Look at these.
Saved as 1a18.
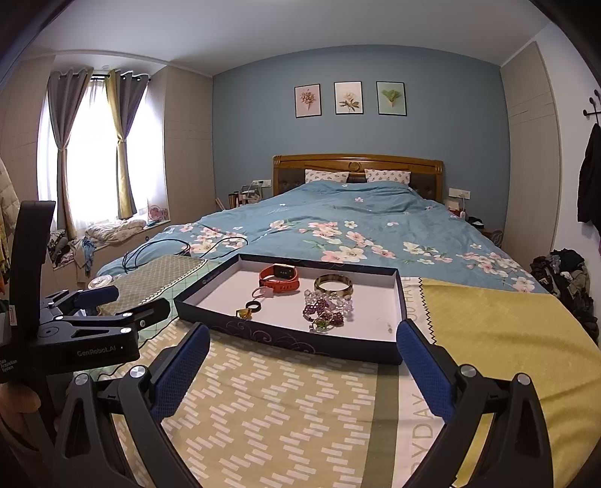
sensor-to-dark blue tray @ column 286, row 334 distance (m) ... 0.235
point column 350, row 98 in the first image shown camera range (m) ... 1.941
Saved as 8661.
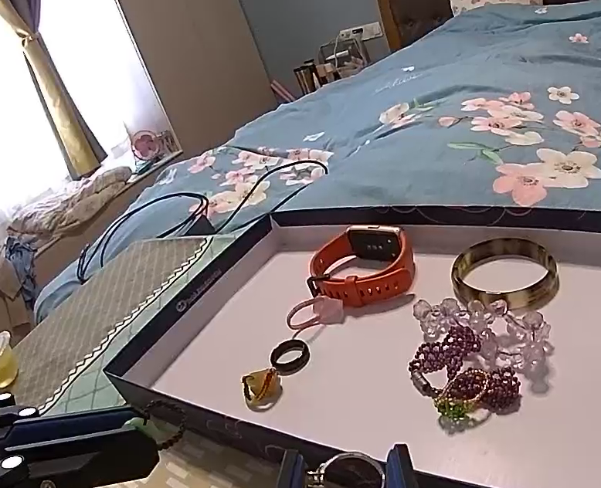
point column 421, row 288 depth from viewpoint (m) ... 0.275
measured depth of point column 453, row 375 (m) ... 0.198
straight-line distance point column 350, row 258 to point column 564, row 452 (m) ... 0.207
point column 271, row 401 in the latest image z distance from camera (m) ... 0.236
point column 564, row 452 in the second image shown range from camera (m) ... 0.150
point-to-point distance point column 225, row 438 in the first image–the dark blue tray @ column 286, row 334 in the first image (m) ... 0.126
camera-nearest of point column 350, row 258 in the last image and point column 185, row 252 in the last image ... point column 350, row 258 in the last image
